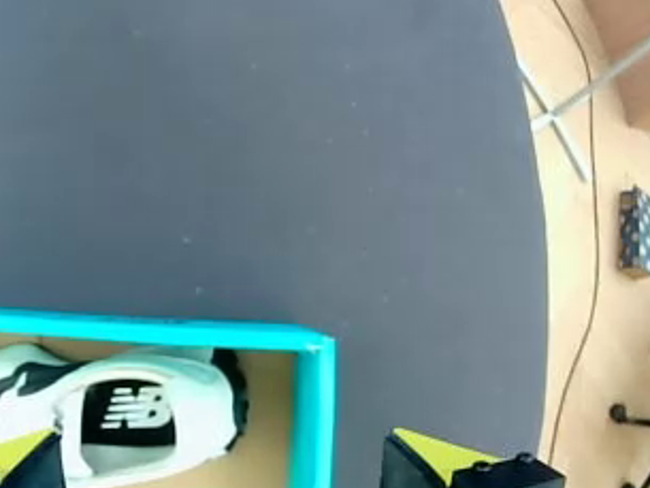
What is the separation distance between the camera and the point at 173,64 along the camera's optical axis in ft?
1.215

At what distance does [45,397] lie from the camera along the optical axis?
0.735 ft

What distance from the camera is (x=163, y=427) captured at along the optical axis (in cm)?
27.6

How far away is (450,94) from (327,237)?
0.187m

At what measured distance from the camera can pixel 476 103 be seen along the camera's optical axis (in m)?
0.408

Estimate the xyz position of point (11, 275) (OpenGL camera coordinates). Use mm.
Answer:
(-267, -26, -320)

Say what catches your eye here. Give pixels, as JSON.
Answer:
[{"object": "white shoe", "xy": [82, 416]}]

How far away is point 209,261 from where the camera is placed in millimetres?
348

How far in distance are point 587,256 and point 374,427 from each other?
122.0 cm

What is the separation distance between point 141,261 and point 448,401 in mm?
283

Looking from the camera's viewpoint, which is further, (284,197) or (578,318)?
(578,318)

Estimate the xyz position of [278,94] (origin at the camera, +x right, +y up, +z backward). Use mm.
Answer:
(-37, 131, -379)

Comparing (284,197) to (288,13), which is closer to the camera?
(284,197)

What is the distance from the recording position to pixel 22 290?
12.59 inches

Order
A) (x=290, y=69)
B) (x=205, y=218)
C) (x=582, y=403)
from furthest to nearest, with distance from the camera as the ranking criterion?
(x=582, y=403)
(x=290, y=69)
(x=205, y=218)

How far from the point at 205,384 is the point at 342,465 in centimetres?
16.1

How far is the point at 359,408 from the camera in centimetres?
34.9

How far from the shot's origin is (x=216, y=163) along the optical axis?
36.1 cm
